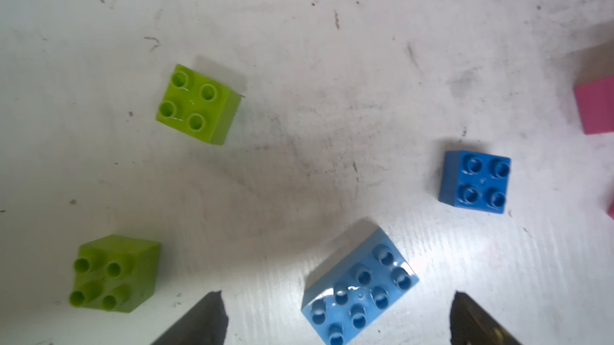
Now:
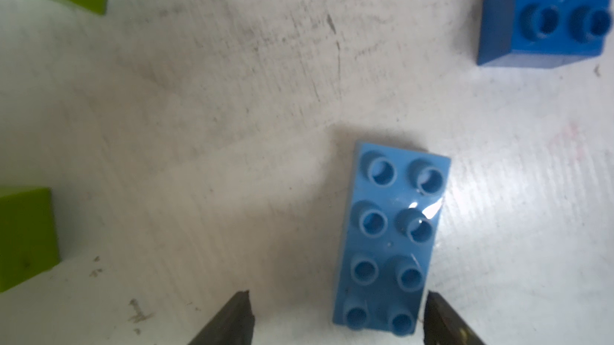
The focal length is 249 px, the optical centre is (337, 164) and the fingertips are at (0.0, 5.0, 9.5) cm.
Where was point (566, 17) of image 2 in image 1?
[484, 192]
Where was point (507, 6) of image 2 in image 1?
[452, 180]
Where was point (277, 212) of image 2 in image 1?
[305, 276]
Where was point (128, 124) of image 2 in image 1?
[221, 209]
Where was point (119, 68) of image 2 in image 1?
[223, 175]
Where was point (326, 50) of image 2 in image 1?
[350, 181]
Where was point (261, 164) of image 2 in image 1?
[300, 244]
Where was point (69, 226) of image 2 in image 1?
[166, 270]
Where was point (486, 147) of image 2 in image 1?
[442, 251]
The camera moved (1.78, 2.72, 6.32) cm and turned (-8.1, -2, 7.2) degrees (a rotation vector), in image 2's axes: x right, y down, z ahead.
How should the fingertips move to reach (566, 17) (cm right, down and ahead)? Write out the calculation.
In image 1: (484, 192)
Lens distortion: small, but non-square pixels can throw off triangulation
Depth by eye: about 7.8 cm
Right of the camera: about 7.3 cm
Down from the camera: about -4.4 cm
Offset = (right, down, depth) - fingertips = (7.3, -4.4, 7.8) - (0.0, 5.0, 9.5) = (7.3, -9.4, -1.7) cm
Between the fingers? no
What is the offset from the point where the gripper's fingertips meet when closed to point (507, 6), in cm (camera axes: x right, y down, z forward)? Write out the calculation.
In image 1: (452, 180)
Lens distortion: small, but non-square pixels can throw off triangulation
Depth by eye: about 8.2 cm
Right of the camera: about 5.6 cm
Down from the camera: about -4.9 cm
Offset = (right, down, depth) - fingertips = (5.6, -4.9, 8.2) - (0.0, 5.0, 9.5) = (5.6, -9.9, -1.3) cm
Between the fingers? no
